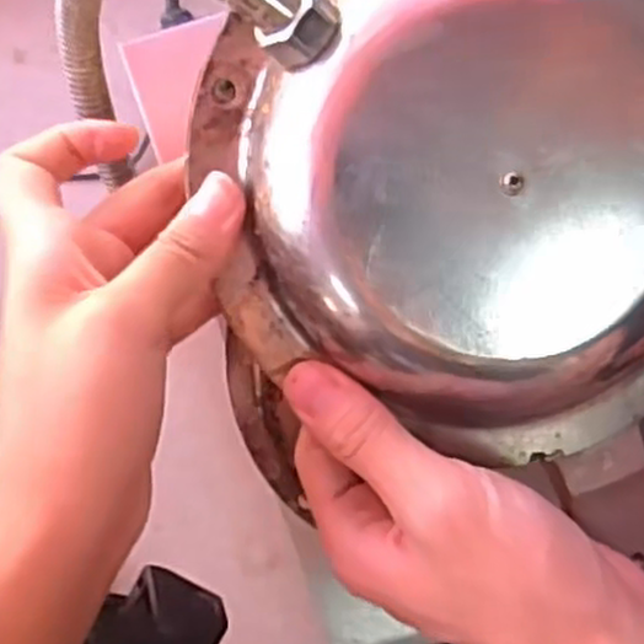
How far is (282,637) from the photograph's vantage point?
0.560 meters

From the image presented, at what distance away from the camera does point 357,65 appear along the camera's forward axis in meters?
0.268

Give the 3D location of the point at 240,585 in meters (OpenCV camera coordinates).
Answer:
(-0.047, 0.156, 0.562)

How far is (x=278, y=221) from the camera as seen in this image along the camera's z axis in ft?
0.925

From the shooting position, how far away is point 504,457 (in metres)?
0.312

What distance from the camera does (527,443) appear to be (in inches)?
12.23

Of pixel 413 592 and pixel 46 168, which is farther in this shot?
pixel 46 168

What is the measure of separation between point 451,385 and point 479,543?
53mm

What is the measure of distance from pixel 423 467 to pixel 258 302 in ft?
0.247

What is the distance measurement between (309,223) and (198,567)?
1.111ft

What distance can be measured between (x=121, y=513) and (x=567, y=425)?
146 millimetres

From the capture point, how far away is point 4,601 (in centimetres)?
26.4

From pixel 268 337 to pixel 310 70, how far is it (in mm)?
86

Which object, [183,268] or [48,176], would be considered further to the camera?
[48,176]

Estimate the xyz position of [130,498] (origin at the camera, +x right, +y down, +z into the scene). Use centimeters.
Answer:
(-5.8, 5.4, 29.2)

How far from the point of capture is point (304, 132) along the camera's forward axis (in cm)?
27.8

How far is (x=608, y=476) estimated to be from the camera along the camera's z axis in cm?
31.5

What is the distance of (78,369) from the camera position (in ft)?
0.864

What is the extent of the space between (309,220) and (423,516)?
0.307 ft

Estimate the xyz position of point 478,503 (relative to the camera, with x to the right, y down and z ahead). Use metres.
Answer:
(0.046, 0.053, 0.267)
